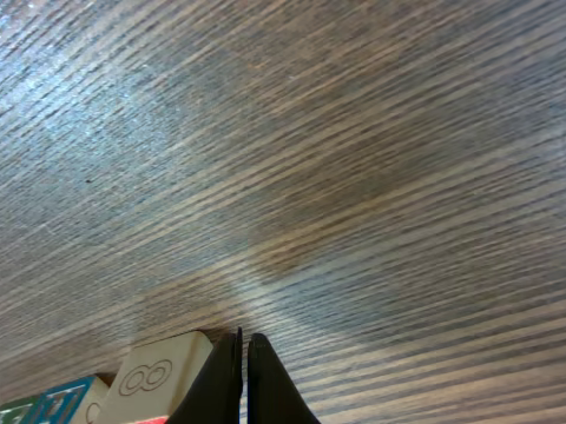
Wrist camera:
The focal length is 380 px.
Operator: camera to point (448, 92) distance pls
Robot: Around 8.3 cm.
Operator: Point (297, 379) — depth?
Robot: Point (297, 379) sits about 12.6 cm away.
Operator: Give me the depth of point (170, 141).
Robot: Looks like 9.2 cm.
Operator: Can you tell how far point (489, 306) is from the camera?
Robot: Looks like 10.7 cm.
Operator: For this image, determine the depth of point (239, 229).
Robot: Looks like 10.2 cm.
Operator: Give an estimate of the distance between point (297, 379) and point (489, 306).
Robot: That's roughly 6.1 cm.
Operator: Depth reading at point (316, 145)?
Robot: Approximately 9.0 cm.
